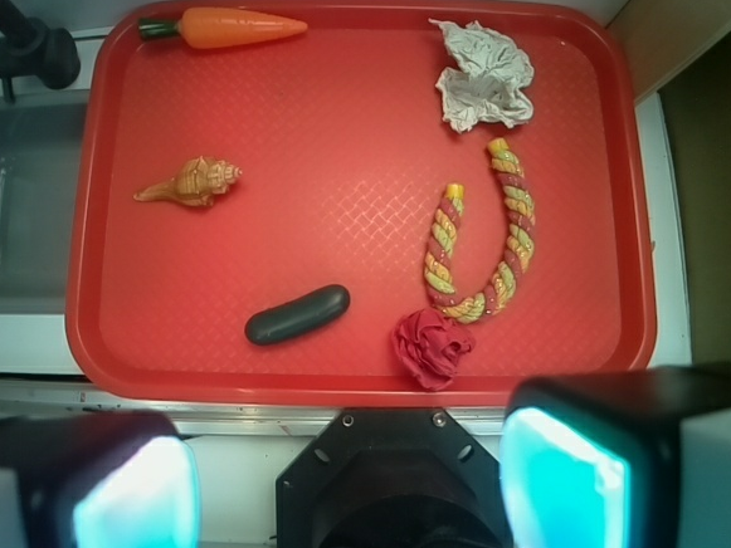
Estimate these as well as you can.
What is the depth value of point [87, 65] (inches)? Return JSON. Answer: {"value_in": 12.1}
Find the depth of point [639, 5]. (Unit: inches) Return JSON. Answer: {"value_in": 11.1}
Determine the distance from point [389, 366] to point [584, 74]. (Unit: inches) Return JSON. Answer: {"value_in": 10.6}
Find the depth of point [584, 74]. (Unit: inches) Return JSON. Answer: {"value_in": 12.3}
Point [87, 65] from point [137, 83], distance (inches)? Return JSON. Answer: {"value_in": 2.1}
